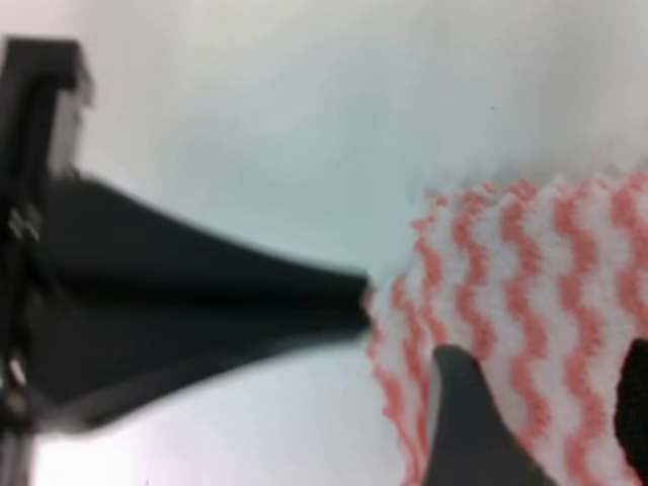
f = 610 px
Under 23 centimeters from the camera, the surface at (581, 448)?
yep
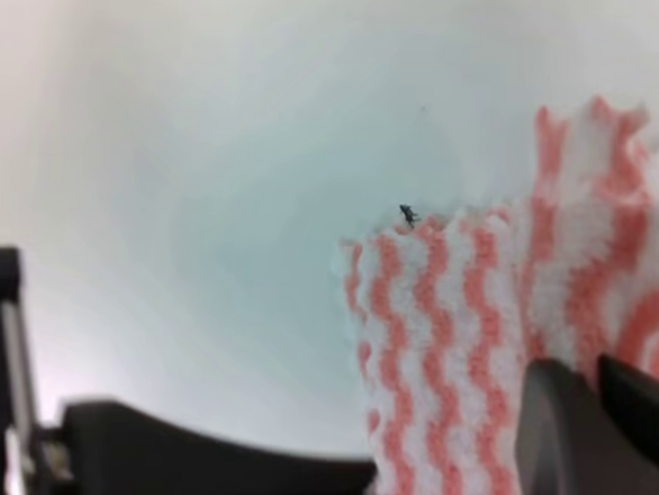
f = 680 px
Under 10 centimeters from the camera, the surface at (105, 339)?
nope
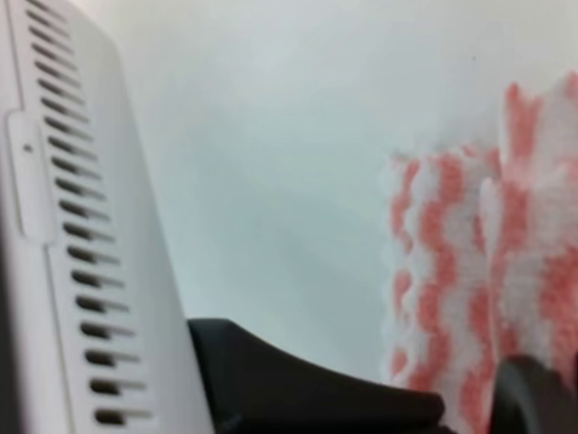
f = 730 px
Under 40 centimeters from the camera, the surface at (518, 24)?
yep
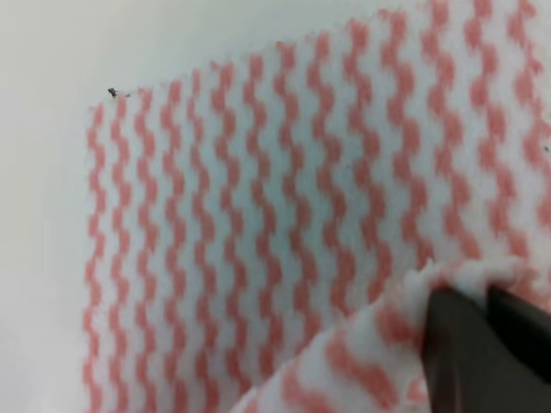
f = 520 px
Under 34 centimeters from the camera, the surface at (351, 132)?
yep
